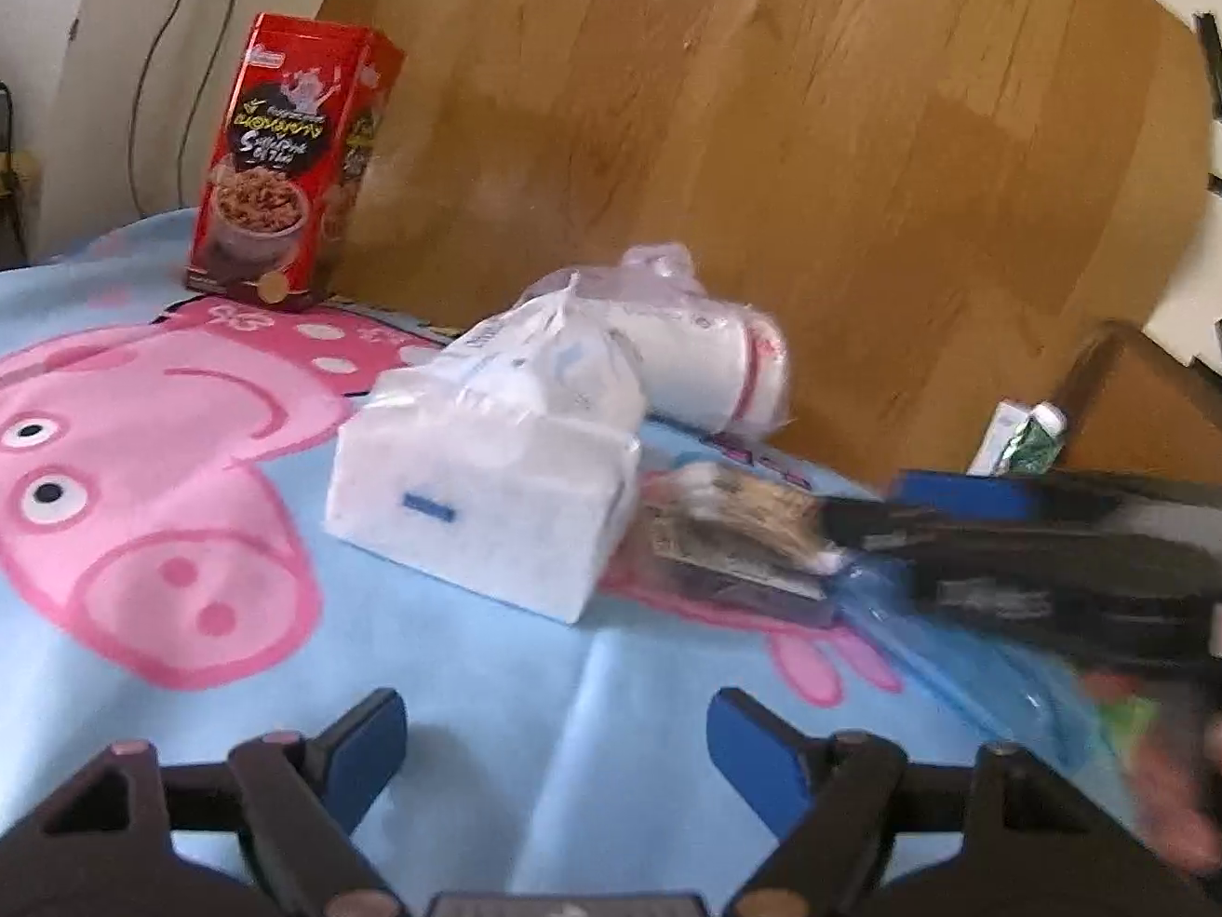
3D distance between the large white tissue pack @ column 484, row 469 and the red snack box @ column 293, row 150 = 291 mm
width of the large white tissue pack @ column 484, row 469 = 80 mm
